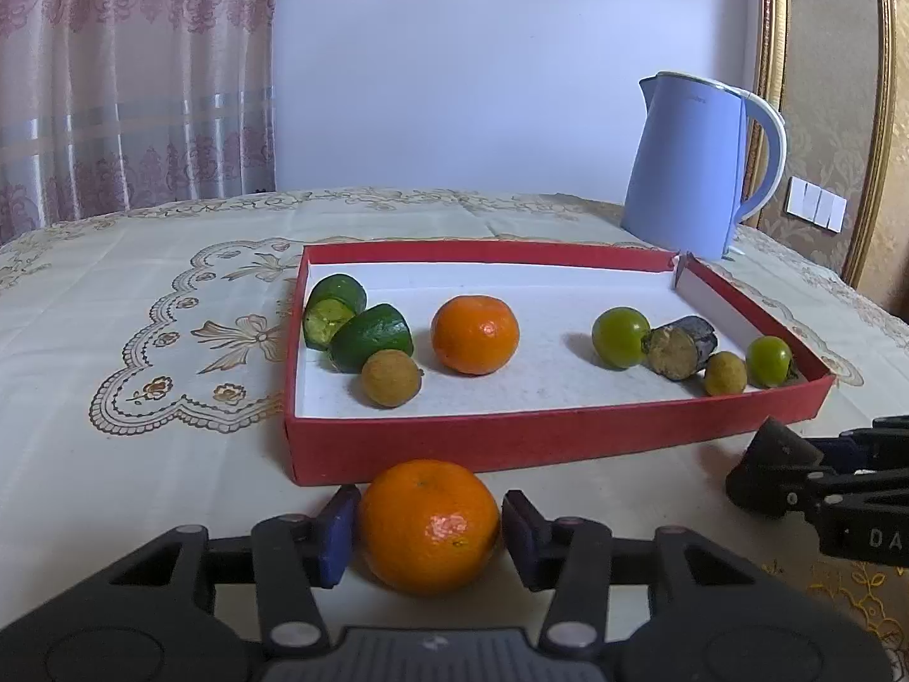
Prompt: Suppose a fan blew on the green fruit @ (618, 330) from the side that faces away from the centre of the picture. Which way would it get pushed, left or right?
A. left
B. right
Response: A.

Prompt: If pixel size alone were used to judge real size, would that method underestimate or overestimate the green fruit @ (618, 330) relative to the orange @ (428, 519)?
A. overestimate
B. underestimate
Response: B.

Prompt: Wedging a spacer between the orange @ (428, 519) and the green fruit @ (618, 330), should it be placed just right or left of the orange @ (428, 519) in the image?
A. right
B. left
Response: A.

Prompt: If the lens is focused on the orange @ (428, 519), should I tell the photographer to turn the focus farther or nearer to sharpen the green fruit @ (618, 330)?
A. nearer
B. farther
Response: B.

